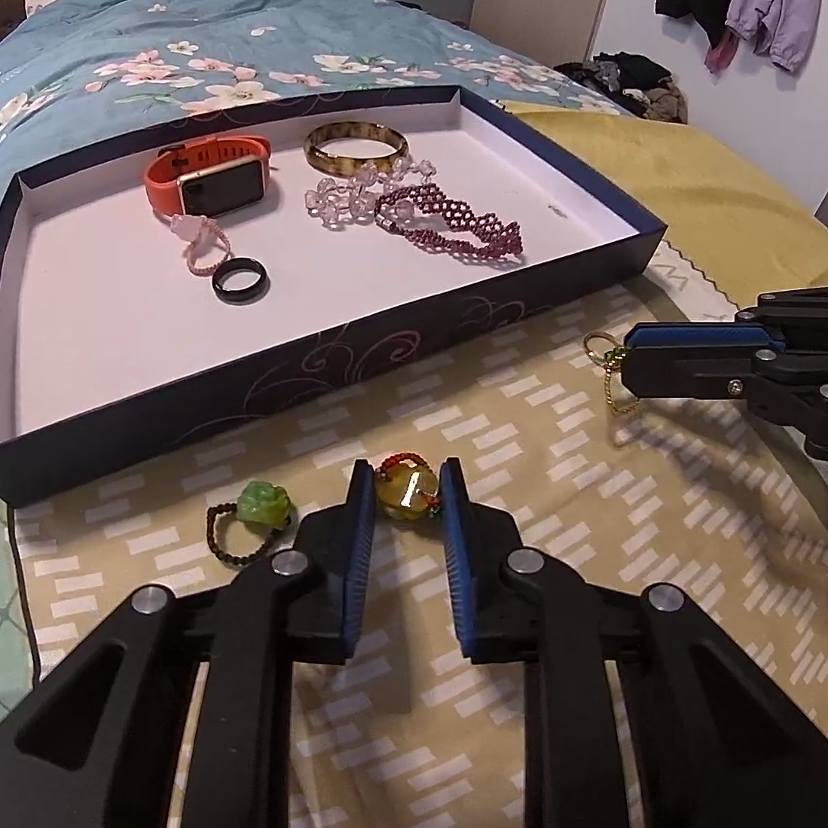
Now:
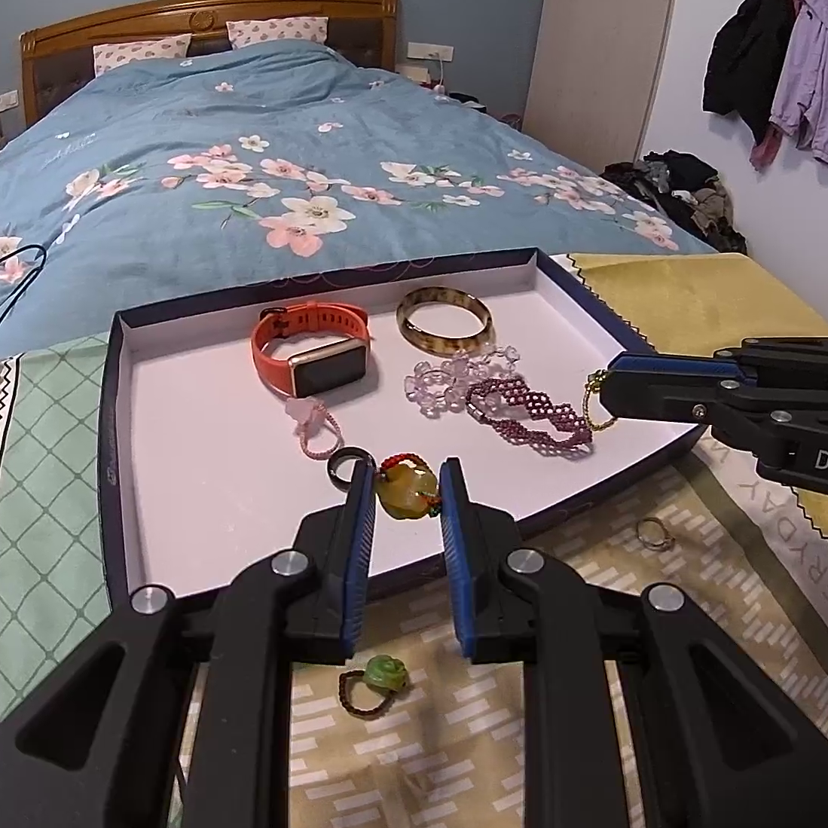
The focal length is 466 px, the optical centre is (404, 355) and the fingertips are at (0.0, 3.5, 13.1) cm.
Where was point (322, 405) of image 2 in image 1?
[213, 223]
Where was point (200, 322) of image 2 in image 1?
[100, 173]
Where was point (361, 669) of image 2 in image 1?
[234, 501]
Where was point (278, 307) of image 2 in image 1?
[176, 146]
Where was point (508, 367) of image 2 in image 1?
[422, 181]
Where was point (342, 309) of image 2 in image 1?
[242, 139]
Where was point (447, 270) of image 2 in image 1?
[360, 104]
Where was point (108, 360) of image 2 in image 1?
[1, 215]
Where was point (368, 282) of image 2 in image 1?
[274, 117]
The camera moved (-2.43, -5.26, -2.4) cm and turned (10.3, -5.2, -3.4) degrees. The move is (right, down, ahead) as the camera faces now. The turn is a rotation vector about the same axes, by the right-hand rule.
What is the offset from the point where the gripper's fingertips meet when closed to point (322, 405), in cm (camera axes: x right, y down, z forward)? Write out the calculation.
Same point in image 1: (213, 223)
Lens distortion: too large to triangulate
Depth by eye ≈ 22.7 cm
Right of the camera = (x - centre x) * depth / focal length = (322 - 404) * 22.7 / 466 = -4.0 cm
Down from the camera = (y - centre y) * depth / focal length = (405 - 355) * 22.7 / 466 = 2.4 cm
Offset = (right, down, depth) - fingertips = (-4.0, 2.4, 22.7) - (0.0, 3.5, 13.1) = (-4.0, -1.1, 9.6) cm
Between the fingers? no
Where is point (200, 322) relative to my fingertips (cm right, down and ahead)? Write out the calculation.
Same point in image 1: (100, 173)
Lens distortion: too large to triangulate
Depth by eye ≈ 25.6 cm
Right of the camera ≈ -12.1 cm
Down from the camera ≈ -2.0 cm
Offset = (right, down, depth) - fingertips = (-12.1, -2.0, 25.6) - (0.0, 3.5, 13.1) = (-12.1, -5.5, 12.5) cm
Between the fingers? no
